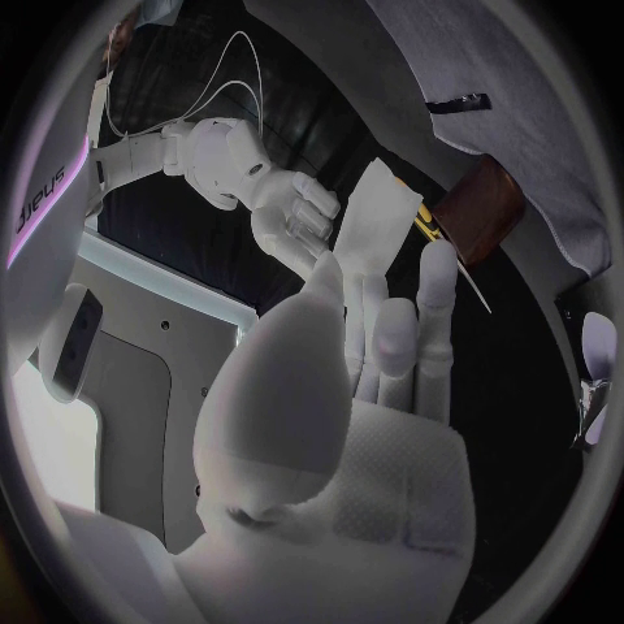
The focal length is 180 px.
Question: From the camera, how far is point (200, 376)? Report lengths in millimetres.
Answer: 1231 millimetres

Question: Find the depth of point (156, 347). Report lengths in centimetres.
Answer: 105.6 centimetres

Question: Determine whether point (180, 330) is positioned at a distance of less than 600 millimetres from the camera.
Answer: no

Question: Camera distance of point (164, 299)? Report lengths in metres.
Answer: 1.202 metres

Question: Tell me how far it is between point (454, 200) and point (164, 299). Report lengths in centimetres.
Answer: 180.5 centimetres

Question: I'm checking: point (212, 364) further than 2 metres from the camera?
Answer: no

